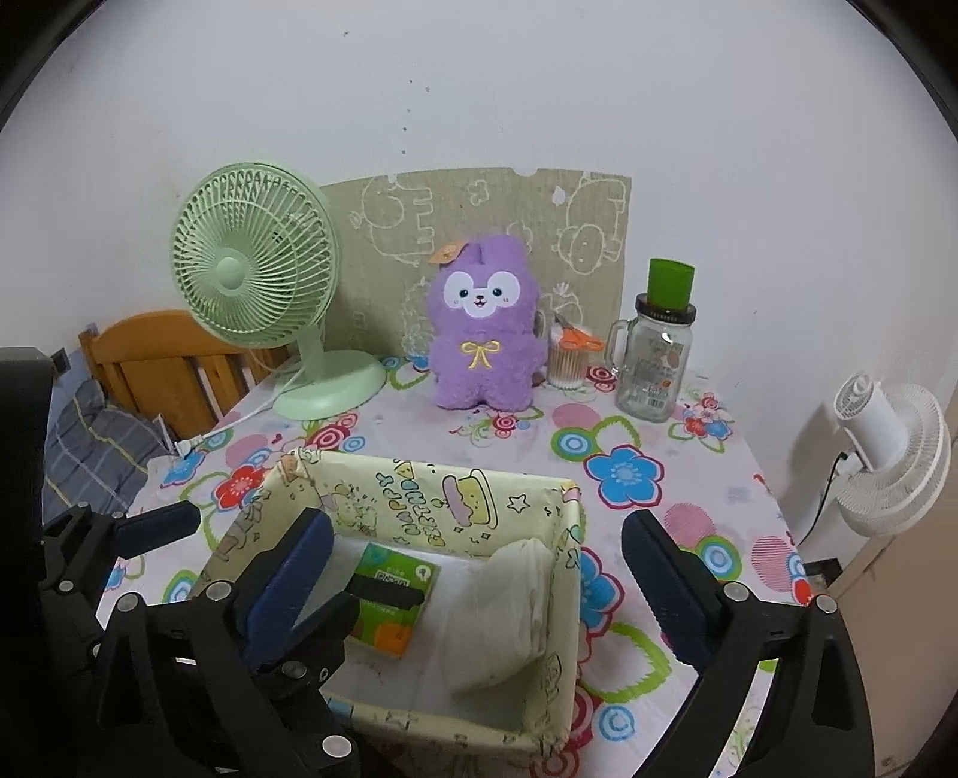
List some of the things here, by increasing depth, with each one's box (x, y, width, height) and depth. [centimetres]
white cloth: [442, 539, 112, 155]; 15.6 cm
green box: [351, 543, 88, 114]; 19.3 cm
green desk fan: [171, 163, 215, 257]; 28.5 cm
glass mason jar mug: [605, 294, 91, 129]; 38.1 cm
purple plush toy: [426, 235, 121, 176]; 41.2 cm
orange scissors: [554, 314, 50, 38]; 42.3 cm

